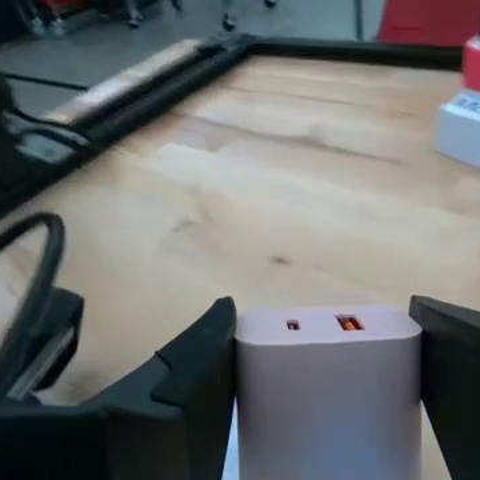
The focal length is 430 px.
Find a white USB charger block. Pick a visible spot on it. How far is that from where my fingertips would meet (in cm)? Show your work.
Where the fingertips would meet: at (313, 315), depth ≈ 10.9 cm
White USB charger block: at (330, 374), depth ≈ 8.3 cm
Forward = object depth − fingertip depth = 8.3 − 10.9 = -2.6 cm
Right of the fingertips ≈ 0.1 cm
Down from the fingertips ≈ 0.7 cm
Distance = √(forward² + right² + down²) = √((-2.6)² + 0.1² + 0.7²) = 2.7 cm
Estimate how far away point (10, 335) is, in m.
0.200
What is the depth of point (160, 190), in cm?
39.3
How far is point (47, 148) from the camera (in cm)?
44.0
